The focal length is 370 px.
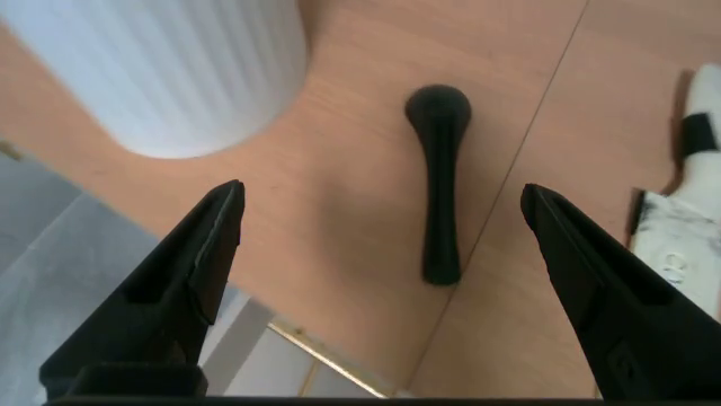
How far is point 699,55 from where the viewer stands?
0.358 metres

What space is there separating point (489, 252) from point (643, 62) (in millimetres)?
268

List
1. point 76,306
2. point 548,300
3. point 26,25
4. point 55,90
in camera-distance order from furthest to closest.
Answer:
point 76,306 → point 55,90 → point 548,300 → point 26,25

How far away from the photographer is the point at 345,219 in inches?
10.49

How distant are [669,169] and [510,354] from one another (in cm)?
20.5

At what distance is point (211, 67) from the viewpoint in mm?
204

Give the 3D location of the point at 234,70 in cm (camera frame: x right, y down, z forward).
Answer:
(-7.3, -7.7, 21.6)

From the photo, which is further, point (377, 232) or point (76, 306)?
point (76, 306)

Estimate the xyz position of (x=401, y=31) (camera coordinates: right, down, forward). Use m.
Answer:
(0.042, -0.172, 0.368)

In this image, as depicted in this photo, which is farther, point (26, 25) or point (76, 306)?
point (76, 306)

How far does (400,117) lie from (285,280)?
0.164 meters

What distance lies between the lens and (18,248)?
3.461 ft

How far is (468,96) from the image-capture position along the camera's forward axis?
32.7cm

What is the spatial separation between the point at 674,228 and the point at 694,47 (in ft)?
0.775

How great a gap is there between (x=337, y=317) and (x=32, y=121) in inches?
12.10

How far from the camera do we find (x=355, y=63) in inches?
13.52

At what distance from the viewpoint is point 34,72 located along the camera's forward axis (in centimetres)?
33.5

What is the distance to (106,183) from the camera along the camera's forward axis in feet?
0.919

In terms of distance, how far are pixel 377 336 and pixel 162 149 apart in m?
0.192

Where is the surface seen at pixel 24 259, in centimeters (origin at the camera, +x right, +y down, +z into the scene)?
(-99.4, 17.0, 108.3)

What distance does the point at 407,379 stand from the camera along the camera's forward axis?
0.221m

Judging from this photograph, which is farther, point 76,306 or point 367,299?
point 76,306

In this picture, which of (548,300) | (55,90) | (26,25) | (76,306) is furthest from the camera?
(76,306)
